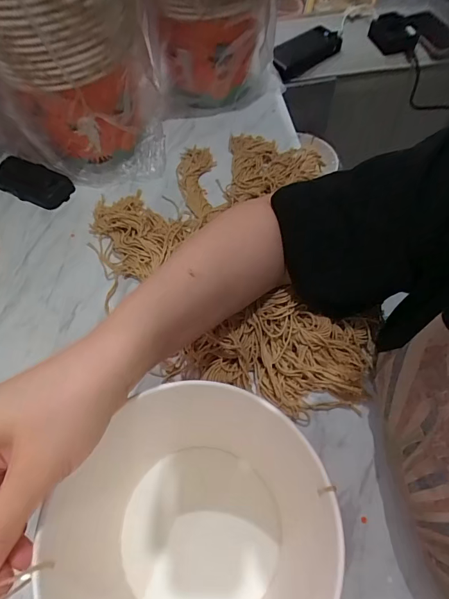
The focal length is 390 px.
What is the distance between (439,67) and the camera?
77.0 centimetres

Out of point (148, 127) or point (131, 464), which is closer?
point (131, 464)

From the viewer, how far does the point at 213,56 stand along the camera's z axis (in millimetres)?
515

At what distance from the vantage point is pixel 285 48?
75.1cm

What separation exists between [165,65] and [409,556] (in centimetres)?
61.8

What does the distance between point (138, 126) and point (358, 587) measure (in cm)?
53.2

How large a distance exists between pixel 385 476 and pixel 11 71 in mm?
535

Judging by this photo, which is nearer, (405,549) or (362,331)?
(405,549)

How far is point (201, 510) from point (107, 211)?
0.352 m

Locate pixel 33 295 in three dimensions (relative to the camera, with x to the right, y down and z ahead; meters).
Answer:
(-0.219, -0.005, 0.448)

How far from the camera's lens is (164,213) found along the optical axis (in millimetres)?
525

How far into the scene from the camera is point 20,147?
0.505 m

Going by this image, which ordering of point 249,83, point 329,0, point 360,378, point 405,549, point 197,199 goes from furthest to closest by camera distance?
point 329,0 > point 249,83 > point 197,199 > point 360,378 > point 405,549

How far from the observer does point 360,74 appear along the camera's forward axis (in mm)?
764

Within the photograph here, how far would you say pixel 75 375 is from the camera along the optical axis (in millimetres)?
204

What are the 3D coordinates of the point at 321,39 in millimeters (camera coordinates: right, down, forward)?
(192, -513, 771)

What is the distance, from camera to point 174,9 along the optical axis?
499mm

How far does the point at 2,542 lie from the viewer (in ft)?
0.607

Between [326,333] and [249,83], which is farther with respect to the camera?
[249,83]

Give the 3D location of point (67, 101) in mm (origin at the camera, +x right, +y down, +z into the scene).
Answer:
(-173, -218, 430)

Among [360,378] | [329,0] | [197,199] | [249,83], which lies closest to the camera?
[360,378]

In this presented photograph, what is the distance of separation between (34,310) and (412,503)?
0.402 m

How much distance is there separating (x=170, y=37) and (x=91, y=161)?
0.186m
